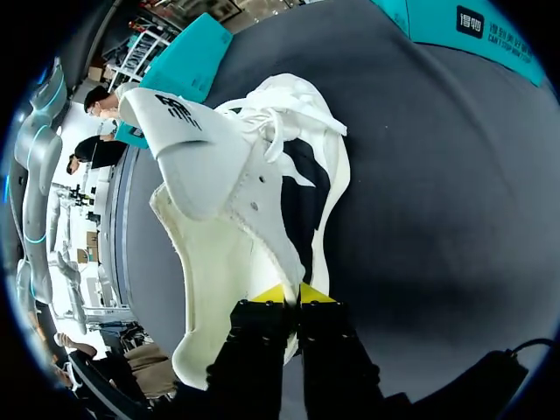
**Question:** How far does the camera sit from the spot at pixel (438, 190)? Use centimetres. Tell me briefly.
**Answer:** About 12.8cm.

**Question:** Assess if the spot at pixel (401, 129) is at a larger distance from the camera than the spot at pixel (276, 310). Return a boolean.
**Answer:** True

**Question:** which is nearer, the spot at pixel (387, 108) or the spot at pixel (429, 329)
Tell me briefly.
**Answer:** The closer one is the spot at pixel (429, 329).

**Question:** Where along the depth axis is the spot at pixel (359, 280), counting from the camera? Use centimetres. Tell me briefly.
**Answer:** About 15.2cm.

